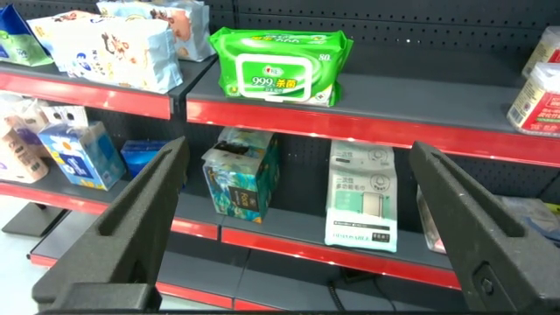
[request] Measure the green wipes pack for me, longest side. Report lengths in millimetres.
[reply] 181
[request] What width must the gripper clear to close on the green wipes pack (millimetres)?
[reply] 105
[request] The green wipes pack — depth (millimetres)?
[reply] 417
